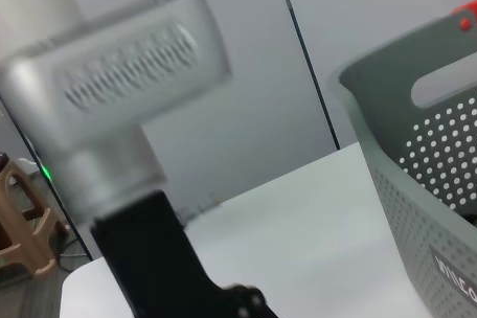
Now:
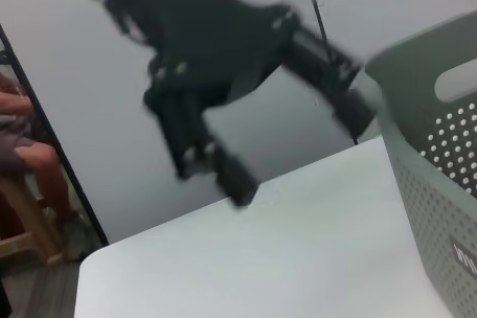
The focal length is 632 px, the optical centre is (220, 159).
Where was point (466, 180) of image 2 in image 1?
[446, 185]
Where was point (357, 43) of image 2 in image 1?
[334, 47]
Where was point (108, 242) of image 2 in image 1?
[92, 257]
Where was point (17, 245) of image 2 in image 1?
[4, 258]
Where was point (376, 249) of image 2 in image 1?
[360, 257]
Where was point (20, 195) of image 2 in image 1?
[5, 208]
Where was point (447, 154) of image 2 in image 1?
[426, 160]
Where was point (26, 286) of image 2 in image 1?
[15, 299]
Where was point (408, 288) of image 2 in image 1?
[393, 296]
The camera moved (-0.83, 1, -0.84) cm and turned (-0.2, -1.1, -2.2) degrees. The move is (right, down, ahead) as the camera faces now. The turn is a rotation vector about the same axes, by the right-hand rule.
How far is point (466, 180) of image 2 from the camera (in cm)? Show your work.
In image 1: (446, 185)
Lens distortion: small
Without the rotation = (446, 185) rotated by (0.2, 1.1, 2.2) degrees = (459, 192)
Parallax in y = 192 - 180 = 12 px
Pixels from centre = 192 - 159 = 33 px
Depth = (focal length * move down - pixels from centre * move ahead) / parallax = (632 * 1 - 33 * (-0.84)) / 12 = (632 - (-27.72)) / 12 = 659.72 / 12 = 55.0 cm
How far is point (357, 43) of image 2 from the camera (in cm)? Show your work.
In image 1: (334, 47)
Lens distortion: small
Without the rotation = (334, 47) rotated by (0.2, 1.1, 2.2) degrees = (351, 49)
Parallax in x = 351 - 357 = -6 px, too small to triangulate
Estimated depth ≈ 85.7 cm
